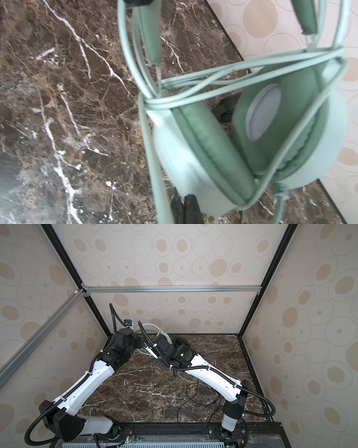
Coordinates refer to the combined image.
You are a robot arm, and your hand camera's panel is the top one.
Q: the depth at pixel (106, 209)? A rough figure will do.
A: 362 mm
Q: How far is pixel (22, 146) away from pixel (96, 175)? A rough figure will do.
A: 131 mm
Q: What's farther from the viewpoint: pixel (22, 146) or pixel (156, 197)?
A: pixel (22, 146)
